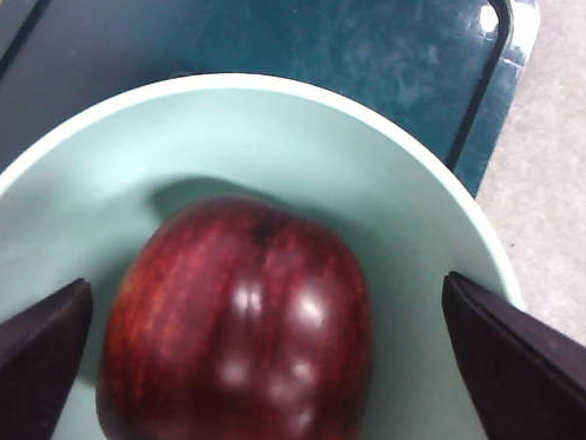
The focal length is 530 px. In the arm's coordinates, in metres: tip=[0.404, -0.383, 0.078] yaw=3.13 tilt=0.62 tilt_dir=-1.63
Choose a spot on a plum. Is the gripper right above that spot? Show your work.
Plum: pixel (238, 327)
Spot straight below the gripper: (273, 291)
Gap right in the picture: about -0.008 m
Gap up in the picture: about -0.007 m
Picture right, in the arm's axes = (cos(yaw), sin(yaw)) = (cos(3.13), sin(3.13)) = (-1.000, 0.012)
Picture up, in the arm's axes = (-sin(yaw), cos(yaw)) = (-0.012, -1.000)
Move = gap right * picture right + gap up * picture up = -0.008 * (-1.000, 0.012) + (-0.007) * (-0.012, -1.000) = (0.008, 0.007) m
Target = tip + move = (0.404, -0.383) + (0.008, 0.007) = (0.412, -0.376) m
Distance to move = sqrt(0.008^2 + 0.007^2) = 0.011 m
Lined up (within 0.02 m)? 0.011 < 0.02, so yes
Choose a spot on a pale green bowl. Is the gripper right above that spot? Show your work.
Pale green bowl: pixel (238, 90)
Spot straight below the gripper: (273, 291)
Gap right in the picture: about -0.008 m
Gap up in the picture: about 0.045 m
Picture right, in the arm's axes = (cos(yaw), sin(yaw)) = (cos(3.13), sin(3.13)) = (-1.000, 0.012)
Picture up, in the arm's axes = (-sin(yaw), cos(yaw)) = (-0.012, -1.000)
Move = gap right * picture right + gap up * picture up = -0.008 * (-1.000, 0.012) + 0.045 * (-0.012, -1.000) = (0.007, -0.045) m
Target = tip + move = (0.404, -0.383) + (0.007, -0.045) = (0.411, -0.428) m
Distance to move = sqrt(0.007^2 + (-0.045)^2) = 0.046 m
Lined up (within 0.02 m)? 0.046 >= 0.02, so no
